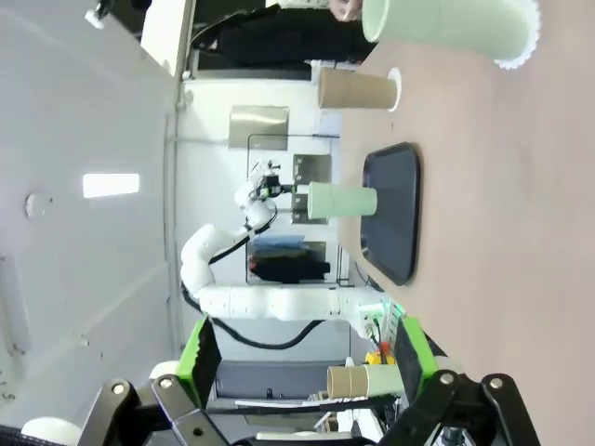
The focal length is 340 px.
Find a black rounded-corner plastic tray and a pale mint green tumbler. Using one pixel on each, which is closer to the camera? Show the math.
Black rounded-corner plastic tray: at (389, 231), depth ≈ 69.2 cm
Pale mint green tumbler: at (329, 200), depth ≈ 76.2 cm
Depths: 69.2 < 76.2
Answer: black rounded-corner plastic tray
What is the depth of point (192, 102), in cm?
422.5
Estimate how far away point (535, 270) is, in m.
0.27
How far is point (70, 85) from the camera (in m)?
1.75
